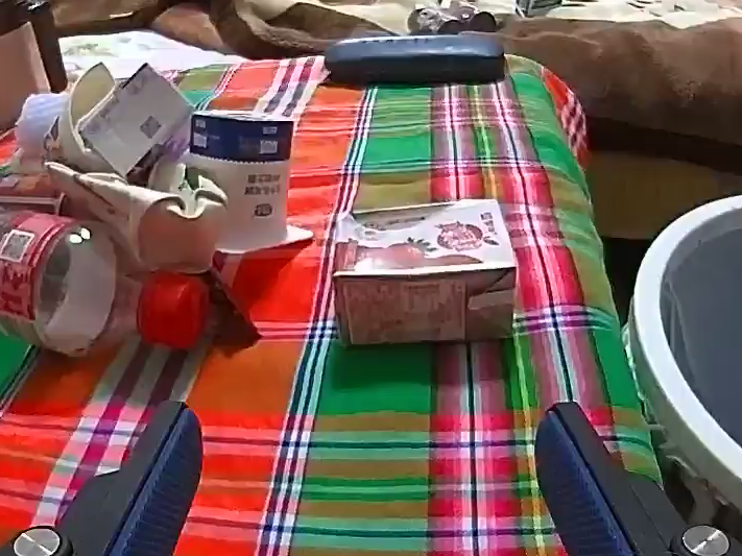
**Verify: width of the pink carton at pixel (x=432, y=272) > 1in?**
yes

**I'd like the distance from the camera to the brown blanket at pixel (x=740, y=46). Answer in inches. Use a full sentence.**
Along the camera's viewing axis, the brown blanket at pixel (x=740, y=46) is 26.7in out.

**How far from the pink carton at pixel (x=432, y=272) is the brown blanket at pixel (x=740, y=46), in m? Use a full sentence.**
Between the brown blanket at pixel (x=740, y=46) and the pink carton at pixel (x=432, y=272), the distance is 0.685m.

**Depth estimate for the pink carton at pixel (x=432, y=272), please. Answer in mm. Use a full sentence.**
The depth of the pink carton at pixel (x=432, y=272) is 239mm.

